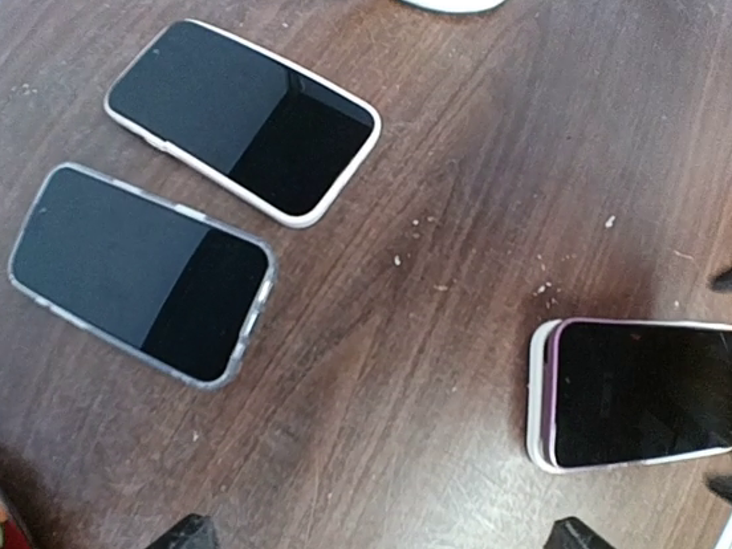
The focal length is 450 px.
**Question:** Determine whether a 400 mm forward translation of the gripper moves the fingertips beyond the point level with the white mug @ x=464, y=0.
**Answer:** yes

**Question:** Would a person carrying the white mug @ x=464, y=0 over to the white phone case @ x=293, y=222 have to move it toward the right or the left side of the photo?
**Answer:** left

**Question:** Gripper should avoid the white mug @ x=464, y=0. Up or down in the image?
**Answer:** down

**Question:** If the gripper has to reach the white phone case @ x=293, y=222, which way should it move vertically in the image, up or down?
**Answer:** up

